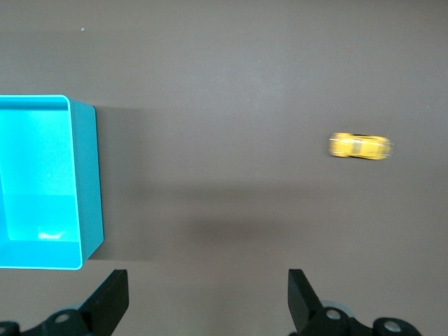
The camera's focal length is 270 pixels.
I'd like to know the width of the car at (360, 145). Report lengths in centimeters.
~4.4 centimeters.
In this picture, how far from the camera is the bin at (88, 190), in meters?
~0.528 meters.
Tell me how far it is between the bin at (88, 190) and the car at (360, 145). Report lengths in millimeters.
~539 millimeters.
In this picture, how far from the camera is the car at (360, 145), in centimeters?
~52.8 centimeters.
